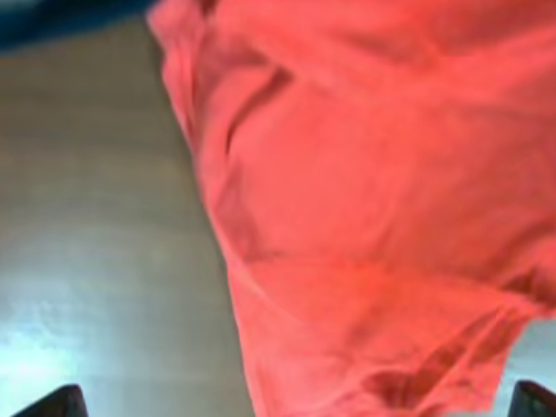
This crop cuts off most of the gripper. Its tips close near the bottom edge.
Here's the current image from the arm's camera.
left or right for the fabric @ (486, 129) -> Right
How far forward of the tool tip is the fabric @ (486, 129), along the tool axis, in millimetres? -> About 241 mm
